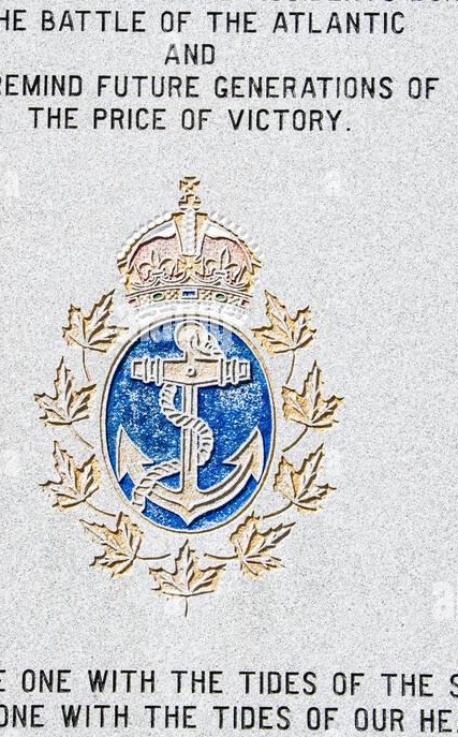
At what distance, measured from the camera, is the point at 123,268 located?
13.9ft

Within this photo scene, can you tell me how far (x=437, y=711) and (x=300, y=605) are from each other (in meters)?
0.54

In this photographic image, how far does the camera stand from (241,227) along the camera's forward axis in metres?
4.26

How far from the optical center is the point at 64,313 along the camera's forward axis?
423 cm

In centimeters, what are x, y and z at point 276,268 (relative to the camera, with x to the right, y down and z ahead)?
(15, -33, 426)

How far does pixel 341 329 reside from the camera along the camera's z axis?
167 inches

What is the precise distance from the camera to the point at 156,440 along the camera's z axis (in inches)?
167

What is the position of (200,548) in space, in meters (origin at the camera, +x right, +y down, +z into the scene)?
(-0.09, 0.58, 4.18)

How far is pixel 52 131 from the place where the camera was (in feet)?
13.9

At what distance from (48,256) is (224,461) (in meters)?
0.89

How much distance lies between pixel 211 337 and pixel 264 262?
301 millimetres

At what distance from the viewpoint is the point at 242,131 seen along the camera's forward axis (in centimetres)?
427

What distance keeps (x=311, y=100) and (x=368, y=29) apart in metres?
0.31

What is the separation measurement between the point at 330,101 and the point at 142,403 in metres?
1.18

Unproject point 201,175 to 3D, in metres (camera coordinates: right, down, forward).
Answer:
(-0.09, -0.64, 4.26)

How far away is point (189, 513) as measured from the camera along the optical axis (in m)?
4.20

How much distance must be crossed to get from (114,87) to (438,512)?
5.72 feet

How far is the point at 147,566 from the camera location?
4.16 meters
